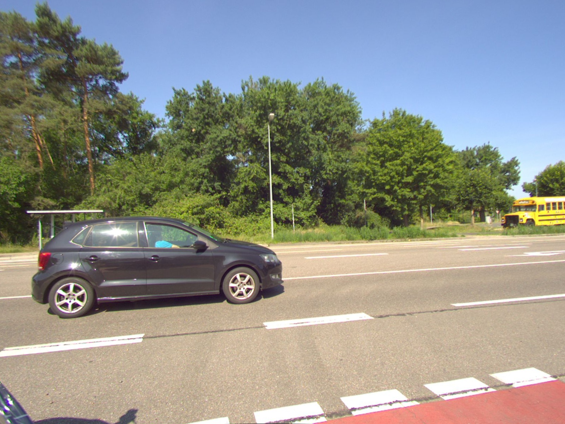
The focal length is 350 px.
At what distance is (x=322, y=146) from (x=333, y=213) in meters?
8.58

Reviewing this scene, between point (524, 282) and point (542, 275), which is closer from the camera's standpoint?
point (524, 282)

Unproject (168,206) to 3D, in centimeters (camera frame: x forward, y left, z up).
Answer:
(2492, 818, 37)

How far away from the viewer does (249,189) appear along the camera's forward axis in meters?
31.1

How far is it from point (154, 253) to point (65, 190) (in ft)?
104

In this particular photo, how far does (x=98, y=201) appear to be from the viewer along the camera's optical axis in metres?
26.2

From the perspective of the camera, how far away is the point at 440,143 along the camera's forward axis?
27.4 m

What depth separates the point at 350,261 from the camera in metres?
10.4

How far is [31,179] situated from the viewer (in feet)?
88.5

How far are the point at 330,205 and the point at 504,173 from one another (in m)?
55.7

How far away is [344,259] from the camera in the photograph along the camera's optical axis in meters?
10.8

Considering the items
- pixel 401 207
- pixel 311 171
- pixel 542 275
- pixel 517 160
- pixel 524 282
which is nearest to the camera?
pixel 524 282

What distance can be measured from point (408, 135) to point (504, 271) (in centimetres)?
1931

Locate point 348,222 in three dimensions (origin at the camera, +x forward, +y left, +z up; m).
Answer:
(36.16, -6.69, -0.99)

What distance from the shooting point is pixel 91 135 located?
112 ft

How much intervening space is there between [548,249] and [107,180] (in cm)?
2954

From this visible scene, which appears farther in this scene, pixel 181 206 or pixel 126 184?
pixel 126 184

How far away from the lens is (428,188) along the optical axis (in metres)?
25.6

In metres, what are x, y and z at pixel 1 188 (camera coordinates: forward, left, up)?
(21.71, 17.74, 1.46)

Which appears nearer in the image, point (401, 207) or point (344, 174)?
point (401, 207)

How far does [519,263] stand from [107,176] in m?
26.9

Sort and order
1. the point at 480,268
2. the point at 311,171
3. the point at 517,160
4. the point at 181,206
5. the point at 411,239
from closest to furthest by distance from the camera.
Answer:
the point at 480,268, the point at 411,239, the point at 181,206, the point at 311,171, the point at 517,160

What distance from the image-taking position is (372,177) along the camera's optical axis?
26.7 metres
